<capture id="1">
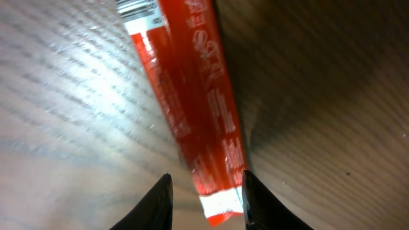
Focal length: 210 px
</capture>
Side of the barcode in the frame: left.
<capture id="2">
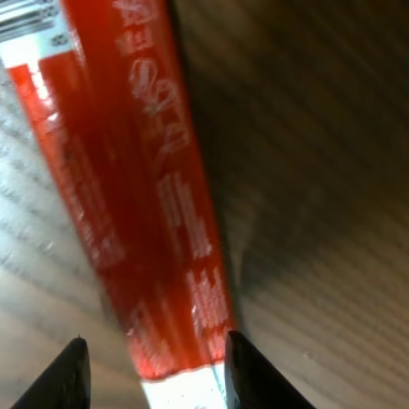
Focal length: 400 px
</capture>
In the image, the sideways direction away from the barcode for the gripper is right.
